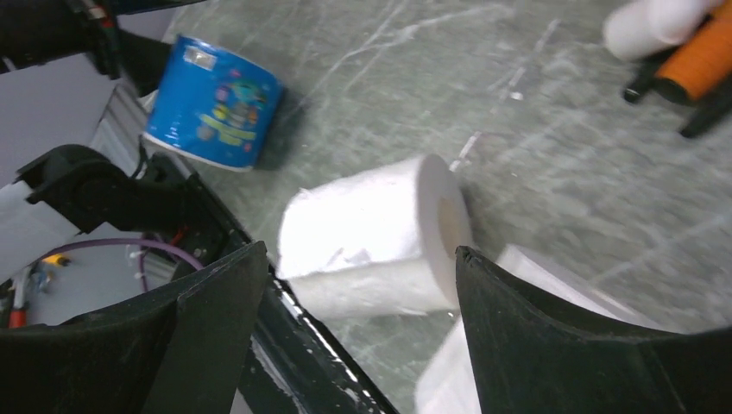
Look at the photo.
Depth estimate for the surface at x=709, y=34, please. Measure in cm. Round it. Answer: 20
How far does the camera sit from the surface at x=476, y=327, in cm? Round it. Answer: 12
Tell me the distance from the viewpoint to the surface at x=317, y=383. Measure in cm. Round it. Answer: 34
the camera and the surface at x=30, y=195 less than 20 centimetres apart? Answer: no
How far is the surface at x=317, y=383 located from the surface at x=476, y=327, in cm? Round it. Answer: 27
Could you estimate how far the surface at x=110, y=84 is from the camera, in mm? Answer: 613
